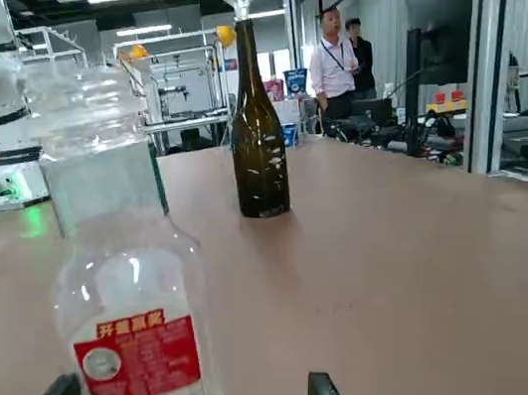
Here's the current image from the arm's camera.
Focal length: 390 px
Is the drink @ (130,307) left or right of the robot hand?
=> Left.
